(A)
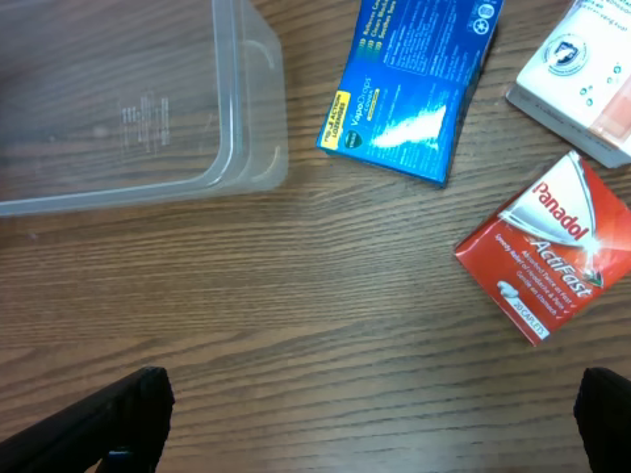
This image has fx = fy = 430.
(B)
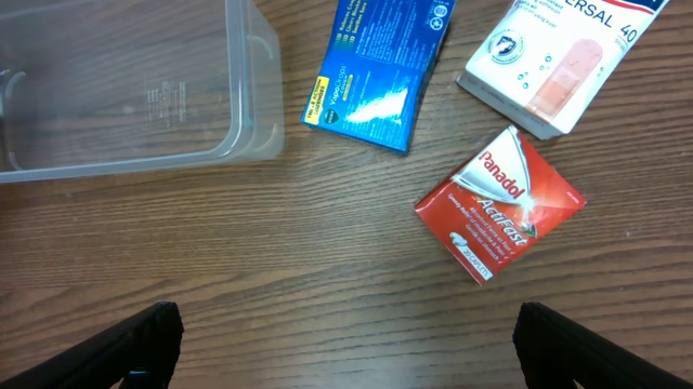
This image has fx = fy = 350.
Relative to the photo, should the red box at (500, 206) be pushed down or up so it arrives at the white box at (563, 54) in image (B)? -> up
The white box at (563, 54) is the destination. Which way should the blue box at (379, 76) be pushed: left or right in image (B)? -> right
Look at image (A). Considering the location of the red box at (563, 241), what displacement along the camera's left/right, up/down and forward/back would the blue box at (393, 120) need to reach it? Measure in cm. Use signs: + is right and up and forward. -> 9.2, -7.0, -1.4
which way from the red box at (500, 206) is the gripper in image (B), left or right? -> left
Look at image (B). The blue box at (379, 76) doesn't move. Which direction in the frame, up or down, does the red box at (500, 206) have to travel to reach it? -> up
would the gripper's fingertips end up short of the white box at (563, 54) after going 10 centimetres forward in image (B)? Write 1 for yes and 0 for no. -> 1
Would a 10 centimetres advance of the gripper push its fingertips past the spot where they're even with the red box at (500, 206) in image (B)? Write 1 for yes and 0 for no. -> 0
